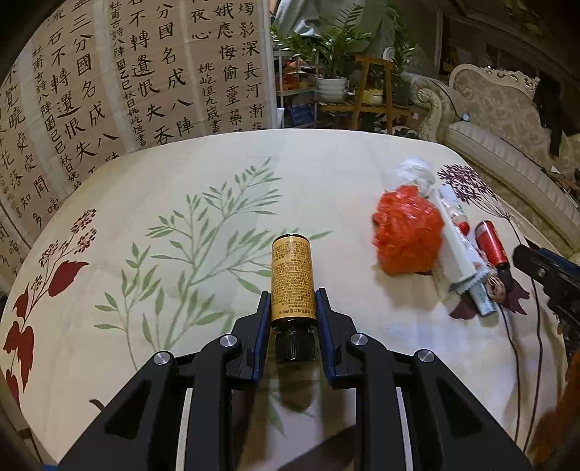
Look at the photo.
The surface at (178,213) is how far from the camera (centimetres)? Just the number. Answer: 21
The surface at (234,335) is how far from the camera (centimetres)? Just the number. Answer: 8
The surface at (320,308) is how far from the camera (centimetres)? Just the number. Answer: 10
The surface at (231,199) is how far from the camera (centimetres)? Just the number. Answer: 22
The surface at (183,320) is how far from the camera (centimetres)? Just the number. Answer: 13
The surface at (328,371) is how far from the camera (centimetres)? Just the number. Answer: 7
